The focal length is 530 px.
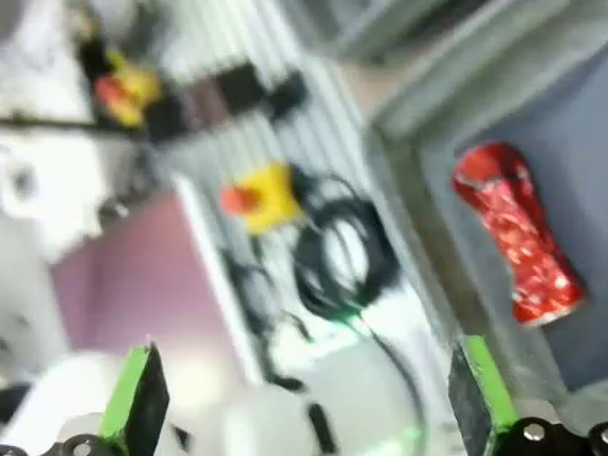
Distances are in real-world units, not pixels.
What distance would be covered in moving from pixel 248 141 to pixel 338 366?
356 millimetres

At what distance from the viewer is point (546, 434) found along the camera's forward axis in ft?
0.326

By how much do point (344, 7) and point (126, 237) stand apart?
1.890 feet

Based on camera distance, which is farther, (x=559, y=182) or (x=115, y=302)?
(x=115, y=302)

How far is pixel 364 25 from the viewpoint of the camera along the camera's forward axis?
1.129 ft

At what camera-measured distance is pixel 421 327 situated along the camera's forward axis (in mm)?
580

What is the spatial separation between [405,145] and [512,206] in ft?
0.356

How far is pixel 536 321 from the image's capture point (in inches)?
12.45

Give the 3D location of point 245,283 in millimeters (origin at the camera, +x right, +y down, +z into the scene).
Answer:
(-84, 81, 761)

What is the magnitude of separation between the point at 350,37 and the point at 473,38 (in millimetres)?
90

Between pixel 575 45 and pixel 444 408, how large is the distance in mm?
412

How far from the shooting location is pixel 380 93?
0.443 m

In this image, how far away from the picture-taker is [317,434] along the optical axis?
19.72 inches

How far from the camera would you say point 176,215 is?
786 mm

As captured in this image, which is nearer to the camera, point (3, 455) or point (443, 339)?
point (3, 455)

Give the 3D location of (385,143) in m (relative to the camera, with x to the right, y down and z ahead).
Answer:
(0.059, -0.061, 0.377)

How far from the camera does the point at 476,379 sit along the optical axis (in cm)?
12.4

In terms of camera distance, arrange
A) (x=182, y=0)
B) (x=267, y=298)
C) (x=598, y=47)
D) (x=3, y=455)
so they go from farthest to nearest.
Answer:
(x=182, y=0), (x=267, y=298), (x=598, y=47), (x=3, y=455)

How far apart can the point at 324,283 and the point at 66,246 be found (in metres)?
0.623

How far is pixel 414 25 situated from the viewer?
0.368 metres

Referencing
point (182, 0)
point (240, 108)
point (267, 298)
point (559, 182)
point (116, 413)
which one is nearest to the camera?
point (116, 413)

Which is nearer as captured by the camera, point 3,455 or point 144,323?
point 3,455

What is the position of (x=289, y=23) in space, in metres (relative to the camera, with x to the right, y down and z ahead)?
(-0.011, -0.160, 0.396)
